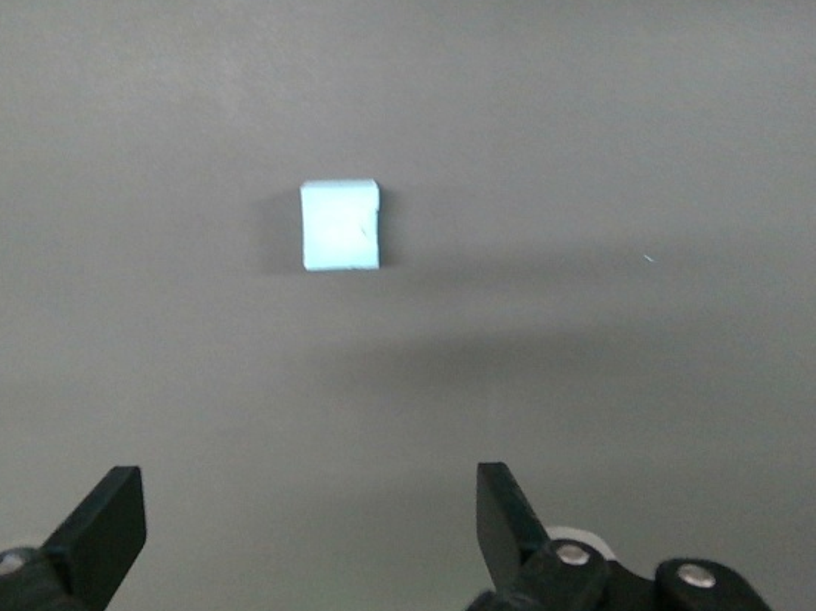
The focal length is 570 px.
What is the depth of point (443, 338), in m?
0.514
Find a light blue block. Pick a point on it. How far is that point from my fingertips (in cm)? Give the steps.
Where the fingertips would meet: at (312, 501), depth ≈ 16.4 cm
Light blue block: at (338, 208), depth ≈ 43.1 cm
Ahead = object depth - fingertip depth = 43.1 - 16.4 = 26.7 cm
Right of the fingertips ≈ 0.3 cm
Down from the fingertips ≈ -12.0 cm
Total distance = √(ahead² + right² + down²) = √(26.7² + 0.3² + (-12.0)²) = 29.3 cm
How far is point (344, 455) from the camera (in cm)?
54.2
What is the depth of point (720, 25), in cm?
44.9
